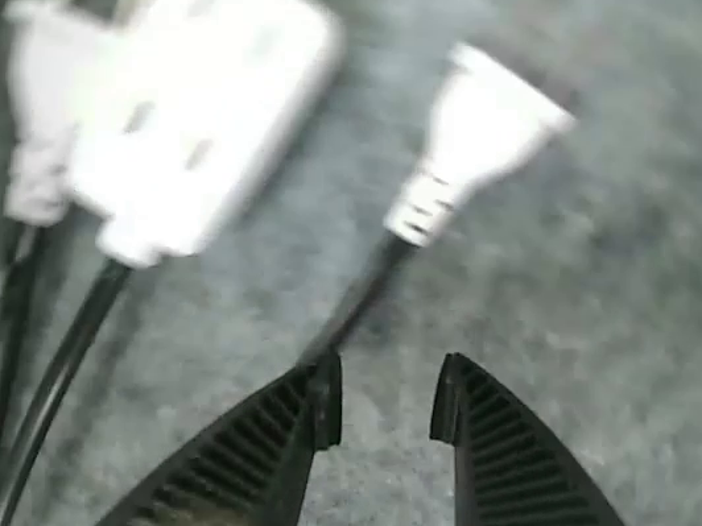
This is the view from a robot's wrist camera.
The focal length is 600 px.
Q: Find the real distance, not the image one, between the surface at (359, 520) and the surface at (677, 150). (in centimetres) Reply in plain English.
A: The segment joining the surface at (359, 520) and the surface at (677, 150) has a length of 11.4 centimetres.
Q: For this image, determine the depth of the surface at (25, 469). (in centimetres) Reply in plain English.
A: Seen from the camera, the surface at (25, 469) lies at a depth of 14.2 centimetres.
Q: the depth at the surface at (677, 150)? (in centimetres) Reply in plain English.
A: In this image, the depth of the surface at (677, 150) is roughly 12.9 centimetres.
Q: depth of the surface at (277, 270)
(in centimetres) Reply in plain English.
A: The surface at (277, 270) has a depth from the camera of 14.0 centimetres.
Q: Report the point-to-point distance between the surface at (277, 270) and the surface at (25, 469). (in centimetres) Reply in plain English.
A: Straight-line distance, the surface at (277, 270) to the surface at (25, 469): 7.5 centimetres.
